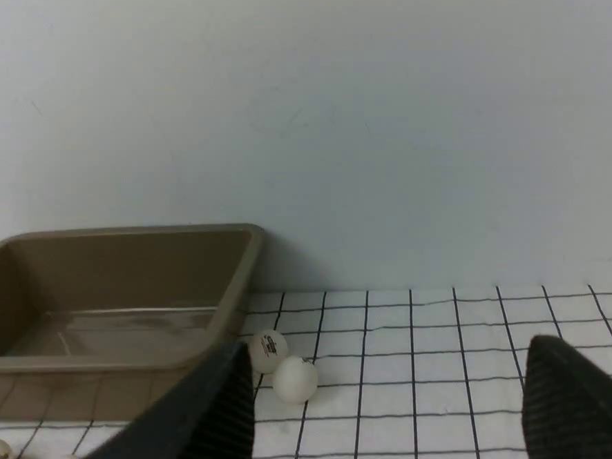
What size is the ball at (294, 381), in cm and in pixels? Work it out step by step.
Actual span ≈ 3.8 cm
Opposite edges: (284, 401), (306, 361)
Span in pixels = sqrt((306 - 284)^2 + (401 - 361)^2) = 46 px
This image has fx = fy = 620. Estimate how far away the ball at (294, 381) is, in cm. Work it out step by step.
Distance from the camera = focal length * actual span / span in pixels = 620 * 3.8 / 46 = 51.2 cm
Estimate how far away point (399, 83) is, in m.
0.582
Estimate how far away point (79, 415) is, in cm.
55.9
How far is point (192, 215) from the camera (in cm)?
68.0
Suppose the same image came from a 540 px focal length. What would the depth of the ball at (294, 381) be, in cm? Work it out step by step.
Distance from the camera = focal length * actual span / span in pixels = 540 * 3.8 / 46 = 44.6 cm
